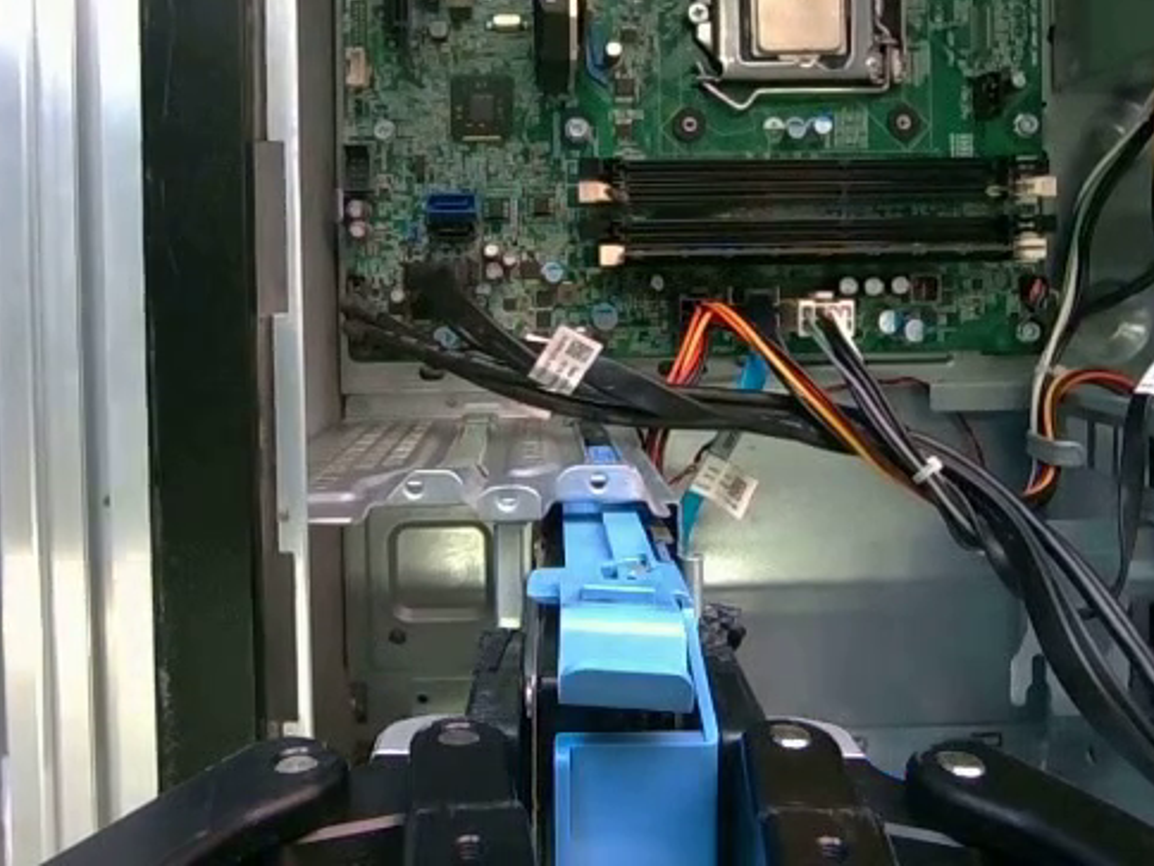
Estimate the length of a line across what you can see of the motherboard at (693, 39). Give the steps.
True size ≈ 24.5 cm
Edges: (344, 39), (1043, 39)
Size in the image = 1043 - 344 = 699 px
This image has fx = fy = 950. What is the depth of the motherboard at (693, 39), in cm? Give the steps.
Depth = focal length * true size / size in the image = 950 * 24.5 / 699 = 33.3 cm
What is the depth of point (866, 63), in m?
0.324
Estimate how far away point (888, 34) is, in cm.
32.6
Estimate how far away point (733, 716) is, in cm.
11.8
